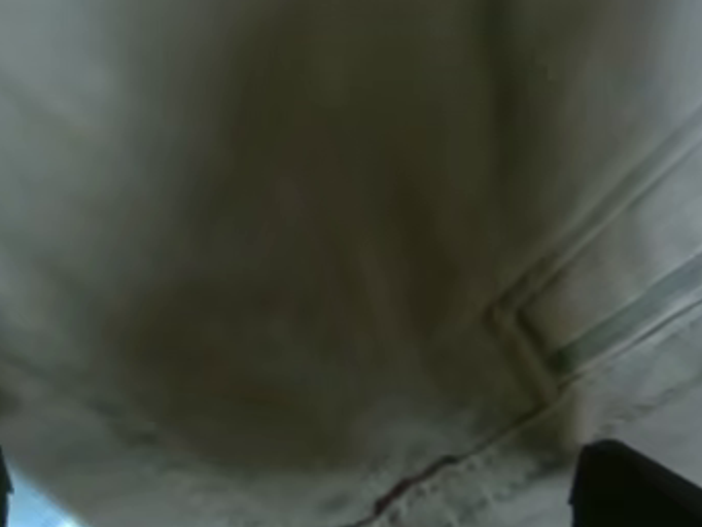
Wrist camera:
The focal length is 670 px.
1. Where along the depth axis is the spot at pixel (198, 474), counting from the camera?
11.6 centimetres
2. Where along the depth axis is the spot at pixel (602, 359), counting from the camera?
11.3 centimetres
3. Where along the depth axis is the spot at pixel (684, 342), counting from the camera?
11.3 centimetres
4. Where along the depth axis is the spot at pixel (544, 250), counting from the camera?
10.6 centimetres
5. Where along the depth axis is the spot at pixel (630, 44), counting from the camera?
9.5 centimetres
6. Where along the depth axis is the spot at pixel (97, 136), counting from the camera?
9.2 centimetres
